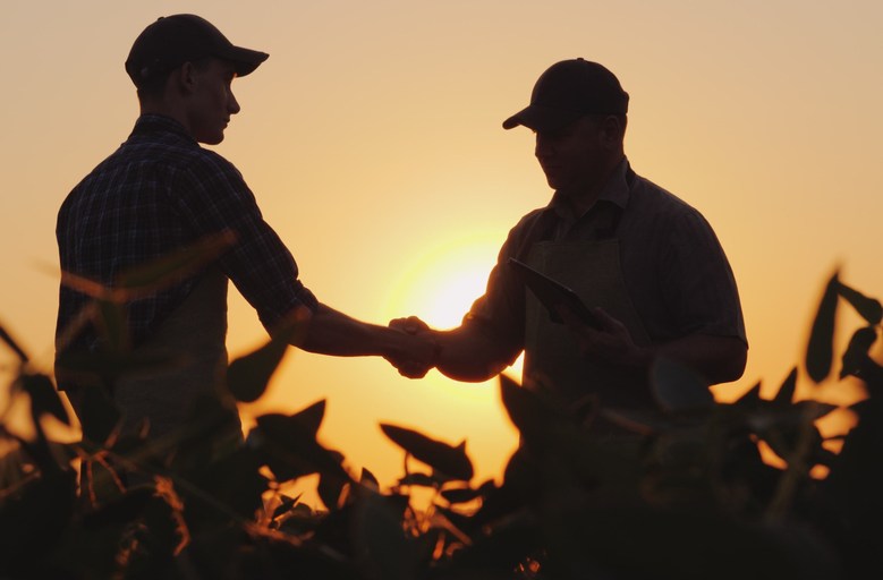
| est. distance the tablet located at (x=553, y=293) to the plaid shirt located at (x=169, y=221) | 0.77 m |
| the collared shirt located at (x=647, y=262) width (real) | 0.50 m |
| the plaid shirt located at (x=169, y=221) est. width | 0.47 m |
